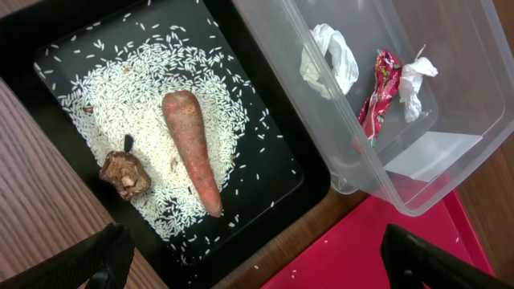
Query: Is the carrot near (181, 105) beyond where the jaws end up after a 10 cm advance along their pointing direction? (yes/no)
Result: Yes.
Query: So is the carrot near (181, 105) left of the fingers, or right of them? Tell me briefly.
Result: From what I can see, left.
